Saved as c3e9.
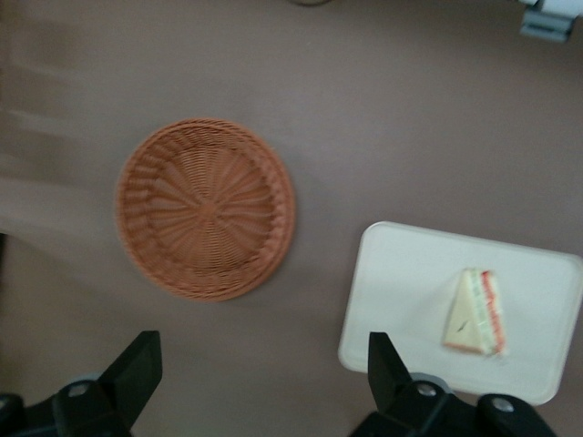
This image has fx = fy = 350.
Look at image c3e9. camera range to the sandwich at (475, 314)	60.4cm
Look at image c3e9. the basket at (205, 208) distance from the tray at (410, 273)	36.9cm
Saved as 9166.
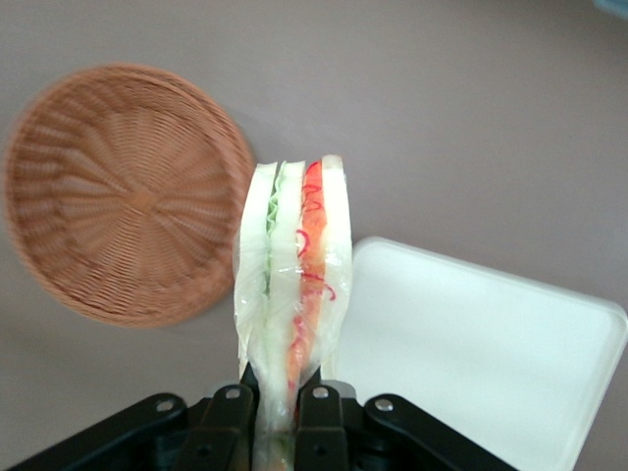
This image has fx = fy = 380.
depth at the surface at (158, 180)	46.0cm
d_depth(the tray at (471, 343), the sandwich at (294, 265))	35.3cm
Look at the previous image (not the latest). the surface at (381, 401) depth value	12.7cm
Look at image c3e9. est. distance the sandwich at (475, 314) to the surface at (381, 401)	56.2cm
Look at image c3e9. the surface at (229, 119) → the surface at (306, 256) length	26.9cm
